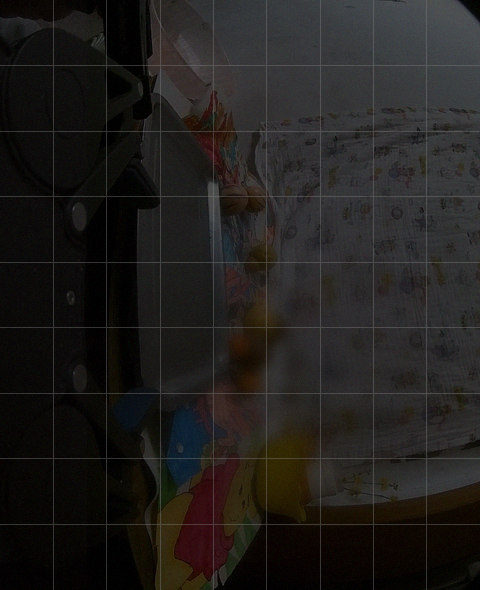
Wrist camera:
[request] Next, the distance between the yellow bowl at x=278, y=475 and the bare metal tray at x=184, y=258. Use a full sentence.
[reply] Going straight from the yellow bowl at x=278, y=475 to the bare metal tray at x=184, y=258 covers 42.0 cm.
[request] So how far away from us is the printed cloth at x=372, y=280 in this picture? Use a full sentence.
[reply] The depth of the printed cloth at x=372, y=280 is 57.6 cm.
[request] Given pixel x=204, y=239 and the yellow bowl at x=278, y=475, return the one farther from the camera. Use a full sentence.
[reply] Of pixel x=204, y=239 and the yellow bowl at x=278, y=475, the more remote from the camera is the yellow bowl at x=278, y=475.
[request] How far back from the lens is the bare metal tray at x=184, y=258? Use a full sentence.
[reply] In camera coordinates, the bare metal tray at x=184, y=258 has a depth of 30.0 cm.
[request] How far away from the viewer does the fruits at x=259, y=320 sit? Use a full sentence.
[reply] Measured from the camera, the fruits at x=259, y=320 is 46.6 cm away.
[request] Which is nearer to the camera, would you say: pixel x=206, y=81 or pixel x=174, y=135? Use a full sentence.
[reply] Of pixel x=206, y=81 and pixel x=174, y=135, the lower depth value goes to pixel x=174, y=135.
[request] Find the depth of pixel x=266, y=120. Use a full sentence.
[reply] The estimated depth of pixel x=266, y=120 from the camera is 79.4 cm.
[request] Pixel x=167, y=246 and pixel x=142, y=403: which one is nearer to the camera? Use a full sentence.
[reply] Measured from the camera, the closer of pixel x=167, y=246 and pixel x=142, y=403 is pixel x=142, y=403.
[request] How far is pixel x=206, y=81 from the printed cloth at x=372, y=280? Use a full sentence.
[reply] Between pixel x=206, y=81 and the printed cloth at x=372, y=280, the distance is 99.3 cm.
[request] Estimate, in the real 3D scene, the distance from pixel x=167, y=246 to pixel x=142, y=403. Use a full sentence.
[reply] The vector from pixel x=167, y=246 to pixel x=142, y=403 has a length of 19.0 cm.
